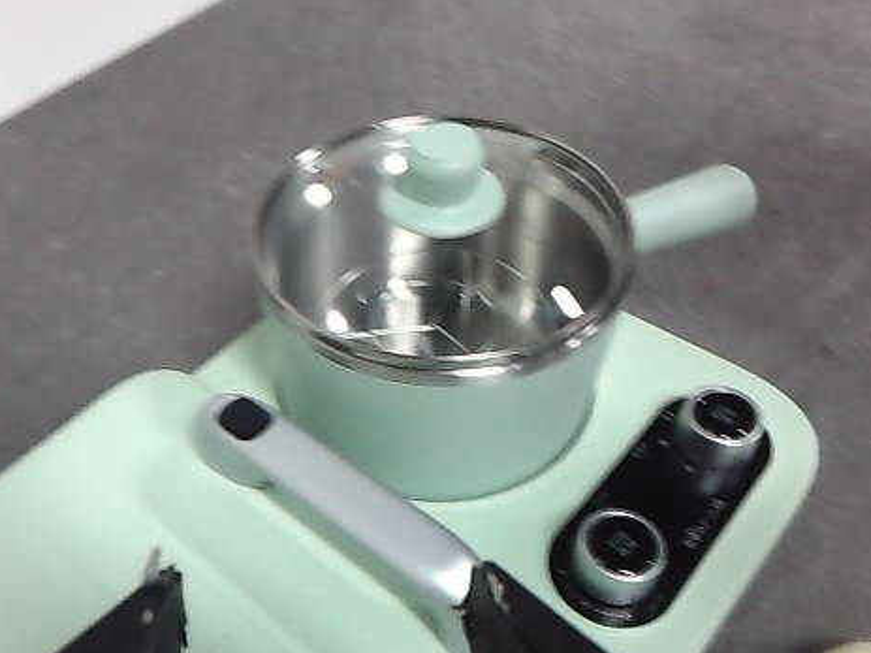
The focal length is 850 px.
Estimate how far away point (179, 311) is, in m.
0.547
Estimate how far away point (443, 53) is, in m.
0.725
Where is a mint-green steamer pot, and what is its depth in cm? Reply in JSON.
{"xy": [401, 222], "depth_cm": 34.2}
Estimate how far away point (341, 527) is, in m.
0.298
